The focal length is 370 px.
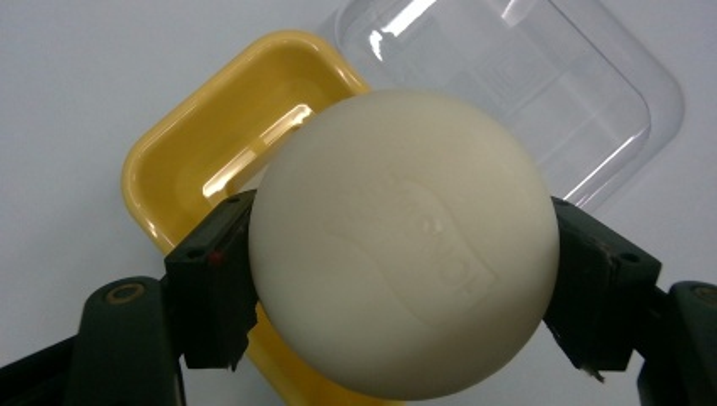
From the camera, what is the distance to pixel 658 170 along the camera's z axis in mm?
163

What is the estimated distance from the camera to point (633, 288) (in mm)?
66

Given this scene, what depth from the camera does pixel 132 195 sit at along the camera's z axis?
0.125 meters

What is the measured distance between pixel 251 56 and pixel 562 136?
0.136m

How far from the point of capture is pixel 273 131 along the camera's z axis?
15.6cm

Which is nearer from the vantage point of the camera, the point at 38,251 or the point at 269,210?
the point at 269,210

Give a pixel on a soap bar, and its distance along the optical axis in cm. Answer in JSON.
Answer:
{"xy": [405, 246], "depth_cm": 7.1}

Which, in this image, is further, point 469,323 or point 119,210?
point 119,210

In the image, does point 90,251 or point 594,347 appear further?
point 90,251

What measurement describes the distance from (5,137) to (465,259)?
0.213 m

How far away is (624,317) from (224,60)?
0.573 feet

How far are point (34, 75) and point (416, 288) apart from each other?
0.678 feet

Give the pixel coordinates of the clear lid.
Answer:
(541, 92)

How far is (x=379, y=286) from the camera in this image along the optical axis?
7.1 cm

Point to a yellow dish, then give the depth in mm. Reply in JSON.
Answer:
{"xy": [220, 144], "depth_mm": 149}

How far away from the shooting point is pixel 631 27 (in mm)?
168

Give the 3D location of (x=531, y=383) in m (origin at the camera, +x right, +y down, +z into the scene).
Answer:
(0.074, 0.077, 0.156)

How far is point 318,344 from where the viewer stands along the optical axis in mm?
74

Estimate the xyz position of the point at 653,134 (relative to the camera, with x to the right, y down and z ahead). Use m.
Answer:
(0.133, -0.031, 0.164)

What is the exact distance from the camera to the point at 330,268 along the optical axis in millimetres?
73
